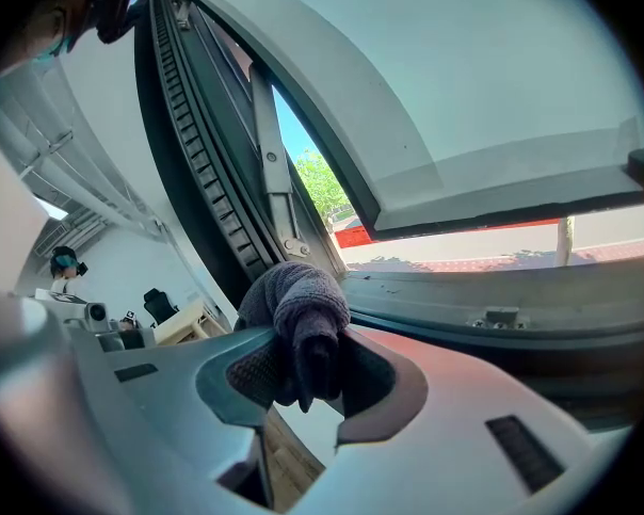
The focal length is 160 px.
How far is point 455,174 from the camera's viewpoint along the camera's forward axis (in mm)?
140

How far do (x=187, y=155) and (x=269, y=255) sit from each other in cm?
11.5

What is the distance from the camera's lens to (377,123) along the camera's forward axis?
0.151 m

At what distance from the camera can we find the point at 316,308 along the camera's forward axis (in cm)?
8.4

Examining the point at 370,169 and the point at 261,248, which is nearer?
the point at 261,248

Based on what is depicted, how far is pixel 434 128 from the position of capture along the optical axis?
0.400 ft

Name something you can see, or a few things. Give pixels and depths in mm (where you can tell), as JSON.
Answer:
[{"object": "grey sill", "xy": [511, 287]}, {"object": "cloth", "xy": [298, 309], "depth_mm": 85}]

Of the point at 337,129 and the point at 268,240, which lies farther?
the point at 337,129

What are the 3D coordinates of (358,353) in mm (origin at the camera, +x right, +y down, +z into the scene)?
(19, 50, 76)

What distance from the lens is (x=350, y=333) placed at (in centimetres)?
8.5

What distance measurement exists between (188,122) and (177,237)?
2.933m

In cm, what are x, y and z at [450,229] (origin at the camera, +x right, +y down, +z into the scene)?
(13.9, -2.8, 14.7)

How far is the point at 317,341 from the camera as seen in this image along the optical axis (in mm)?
80

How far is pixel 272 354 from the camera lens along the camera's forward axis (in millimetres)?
81

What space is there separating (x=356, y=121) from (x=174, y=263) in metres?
3.804

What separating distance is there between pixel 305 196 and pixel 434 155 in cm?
17.0

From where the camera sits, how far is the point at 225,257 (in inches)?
5.22

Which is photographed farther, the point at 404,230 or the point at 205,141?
the point at 404,230
